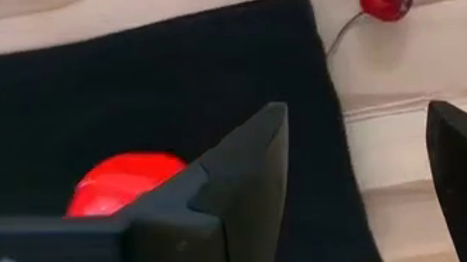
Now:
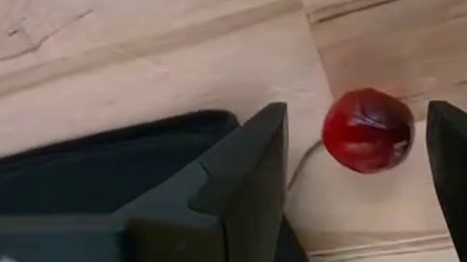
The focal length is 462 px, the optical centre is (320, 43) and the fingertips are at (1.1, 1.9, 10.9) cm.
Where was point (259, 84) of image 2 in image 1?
out of view
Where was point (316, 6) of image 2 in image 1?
out of view
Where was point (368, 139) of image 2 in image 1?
out of view
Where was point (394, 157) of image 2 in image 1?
[403, 10]
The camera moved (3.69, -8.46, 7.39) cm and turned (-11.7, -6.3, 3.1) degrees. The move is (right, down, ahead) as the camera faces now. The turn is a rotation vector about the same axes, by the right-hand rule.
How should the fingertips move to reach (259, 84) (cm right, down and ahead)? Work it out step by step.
In image 1: out of view, so can't triangulate
Estimated depth ~ 12.8 cm
Right of the camera = (x - centre x) * depth / focal length = (259 - 320) * 12.8 / 462 = -1.7 cm
Down from the camera = (y - centre y) * depth / focal length = (84 - 43) * 12.8 / 462 = 1.1 cm
Offset = (right, down, depth) - fingertips = (-1.7, 1.1, 12.8) - (1.1, 1.9, 10.9) = (-2.8, -0.8, 1.9) cm
Would closing now pinch that exact spot? no
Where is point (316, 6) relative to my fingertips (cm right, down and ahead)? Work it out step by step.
In image 1: out of view, so can't triangulate
Estimated depth ~ 11.7 cm
Right of the camera = (x - centre x) * depth / focal length = (316 - 320) * 11.7 / 462 = -0.1 cm
Down from the camera = (y - centre y) * depth / focal length = (6 - 43) * 11.7 / 462 = -0.9 cm
Offset = (right, down, depth) - fingertips = (-0.1, -0.9, 11.7) - (1.1, 1.9, 10.9) = (-1.2, -2.8, 0.8) cm
Would closing now pinch that exact spot? no
